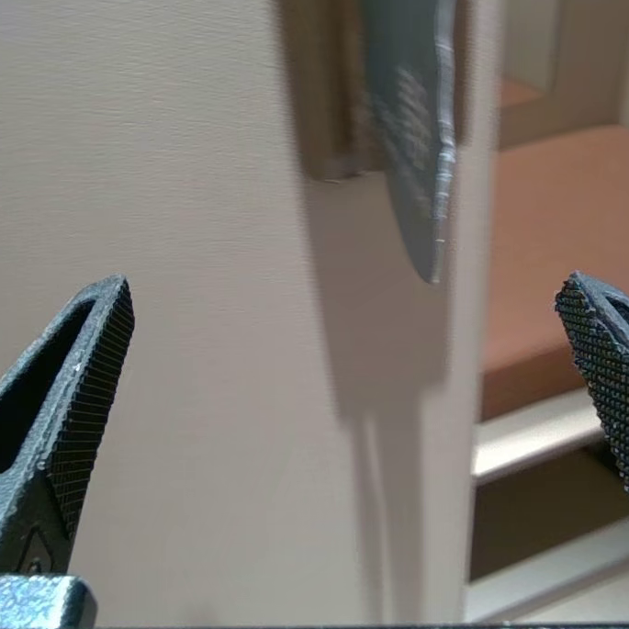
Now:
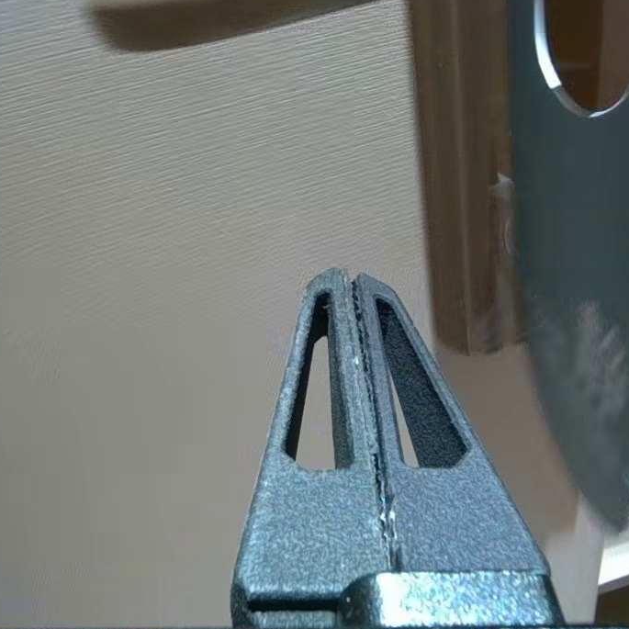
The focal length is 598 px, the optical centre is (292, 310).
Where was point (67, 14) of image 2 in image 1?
out of view
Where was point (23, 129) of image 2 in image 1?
out of view
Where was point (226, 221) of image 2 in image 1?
[80, 24]
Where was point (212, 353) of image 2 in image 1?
[77, 170]
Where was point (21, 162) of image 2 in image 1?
out of view
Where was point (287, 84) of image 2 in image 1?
out of view
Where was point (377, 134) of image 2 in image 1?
out of view
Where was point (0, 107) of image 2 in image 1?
out of view
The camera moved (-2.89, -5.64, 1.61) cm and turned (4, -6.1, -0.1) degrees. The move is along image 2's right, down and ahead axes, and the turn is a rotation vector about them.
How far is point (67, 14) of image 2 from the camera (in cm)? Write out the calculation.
In image 1: out of view, so can't triangulate
Depth by eye ≈ 17.1 cm
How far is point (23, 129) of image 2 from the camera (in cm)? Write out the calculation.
In image 1: out of view, so can't triangulate
Depth by eye ≈ 18.2 cm
